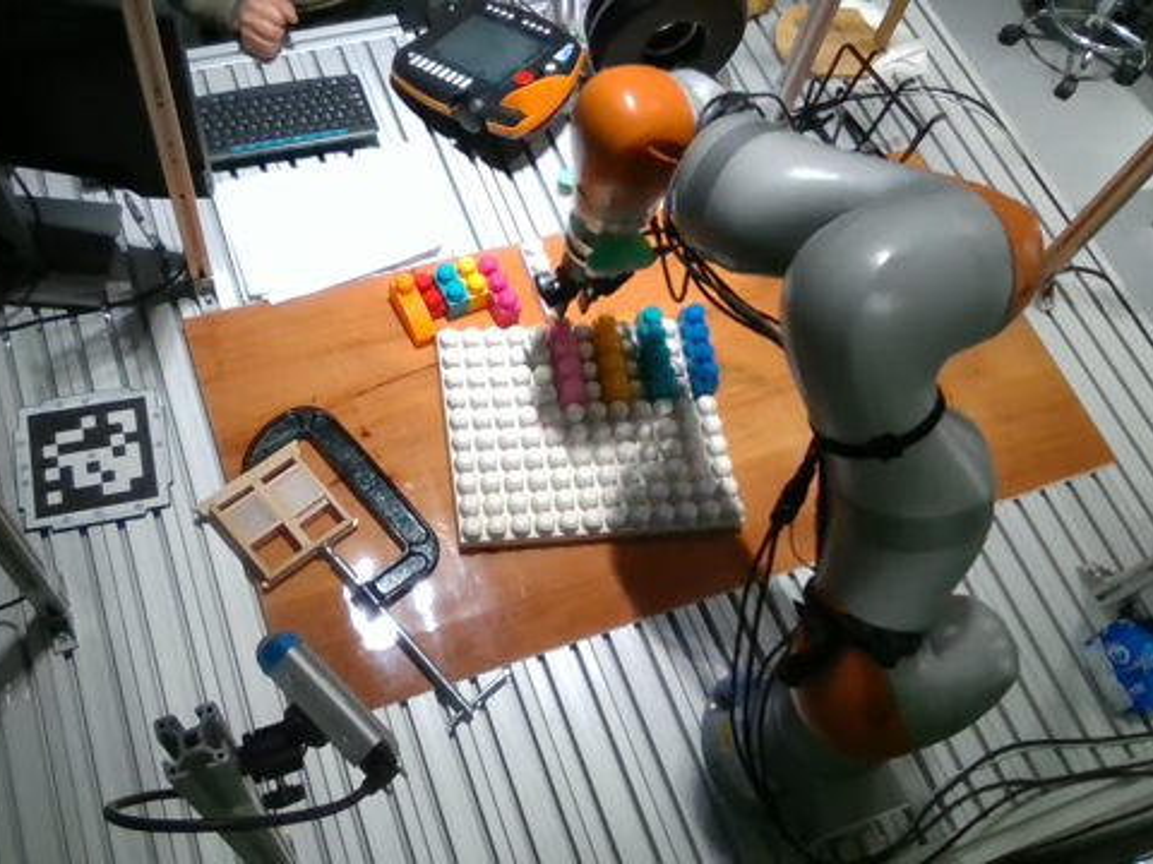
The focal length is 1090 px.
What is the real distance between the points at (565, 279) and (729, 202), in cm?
44.3
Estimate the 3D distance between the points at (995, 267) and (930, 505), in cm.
19.4
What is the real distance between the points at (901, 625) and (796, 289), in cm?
30.6
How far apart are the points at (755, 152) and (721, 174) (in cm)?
3.3
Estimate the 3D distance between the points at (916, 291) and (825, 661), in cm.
34.5
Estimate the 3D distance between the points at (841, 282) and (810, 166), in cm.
17.2
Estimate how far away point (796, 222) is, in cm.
92.4
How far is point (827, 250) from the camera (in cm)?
81.4
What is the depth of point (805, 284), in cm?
81.4
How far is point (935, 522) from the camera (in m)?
0.88
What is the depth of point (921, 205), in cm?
82.5
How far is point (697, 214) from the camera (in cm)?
97.9
